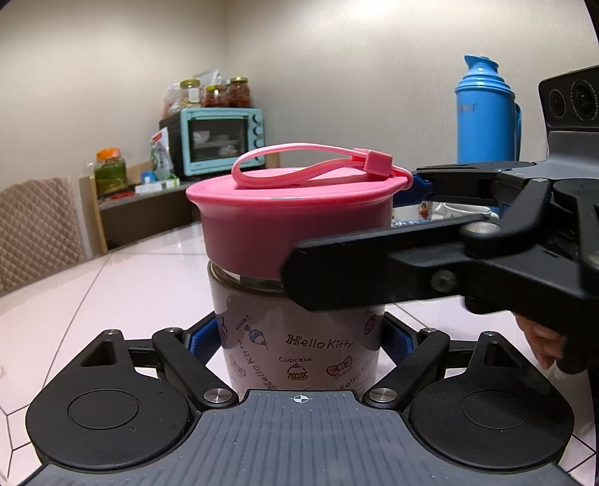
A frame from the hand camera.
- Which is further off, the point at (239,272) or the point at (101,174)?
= point at (101,174)
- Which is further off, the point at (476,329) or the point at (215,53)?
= point at (215,53)
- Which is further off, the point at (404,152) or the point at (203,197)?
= point at (404,152)
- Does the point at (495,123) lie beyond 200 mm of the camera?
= yes
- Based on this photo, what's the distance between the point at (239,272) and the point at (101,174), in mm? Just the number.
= 1151
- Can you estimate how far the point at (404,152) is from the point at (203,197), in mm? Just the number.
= 1019
